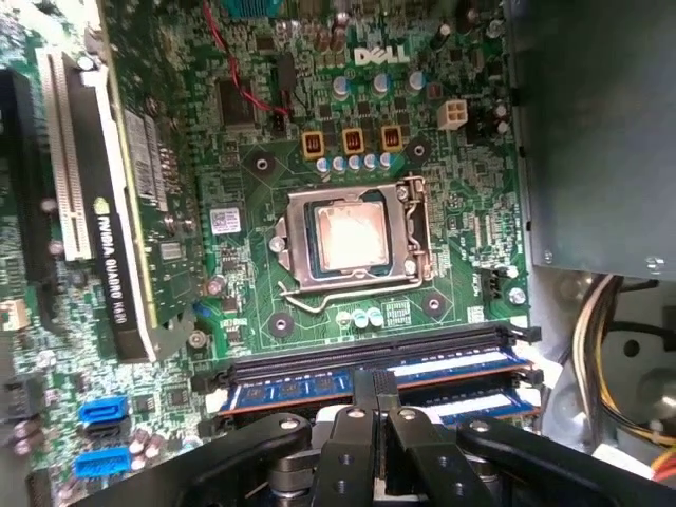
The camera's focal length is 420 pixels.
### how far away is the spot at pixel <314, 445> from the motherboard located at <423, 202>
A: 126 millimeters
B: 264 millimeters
A: 126 millimeters

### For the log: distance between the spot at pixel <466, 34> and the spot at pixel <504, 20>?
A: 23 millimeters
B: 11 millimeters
A: 23 millimeters

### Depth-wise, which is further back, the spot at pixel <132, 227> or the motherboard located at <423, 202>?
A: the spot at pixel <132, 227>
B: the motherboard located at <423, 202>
B: the motherboard located at <423, 202>

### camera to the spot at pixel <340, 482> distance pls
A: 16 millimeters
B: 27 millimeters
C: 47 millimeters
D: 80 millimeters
D: 80 millimeters

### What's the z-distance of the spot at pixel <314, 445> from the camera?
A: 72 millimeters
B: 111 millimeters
B: 111 millimeters

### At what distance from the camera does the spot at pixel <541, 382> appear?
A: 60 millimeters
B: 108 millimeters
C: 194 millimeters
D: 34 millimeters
C: 194 millimeters

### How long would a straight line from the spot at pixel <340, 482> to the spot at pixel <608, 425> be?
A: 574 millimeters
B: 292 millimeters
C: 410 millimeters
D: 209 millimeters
D: 209 millimeters

